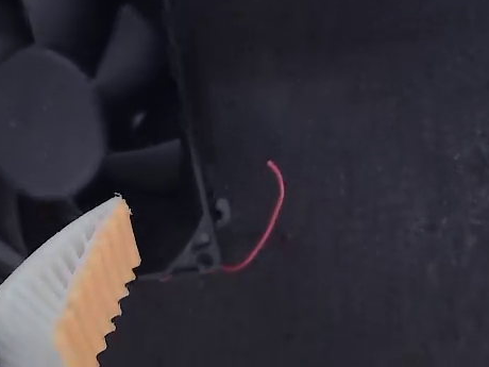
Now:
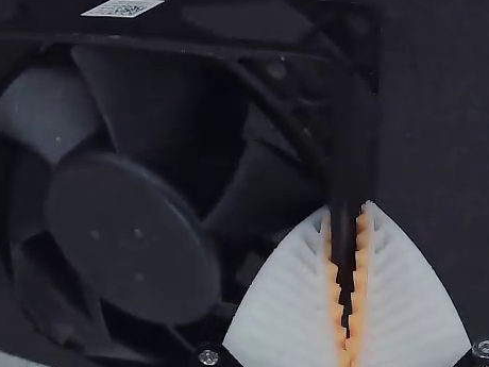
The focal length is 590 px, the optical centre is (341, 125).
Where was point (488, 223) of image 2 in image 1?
[273, 335]
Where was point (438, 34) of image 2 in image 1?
[196, 124]
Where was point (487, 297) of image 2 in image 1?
out of view
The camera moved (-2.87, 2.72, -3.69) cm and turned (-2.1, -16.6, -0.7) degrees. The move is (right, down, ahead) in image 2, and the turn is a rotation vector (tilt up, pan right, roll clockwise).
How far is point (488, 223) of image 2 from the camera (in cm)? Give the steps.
Match in image 1: (273, 335)
Lens distortion: too large to triangulate
Estimated depth ≈ 23.8 cm
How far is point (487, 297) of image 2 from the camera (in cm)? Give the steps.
Match in image 1: out of view, so can't triangulate
Estimated depth ≈ 25.0 cm
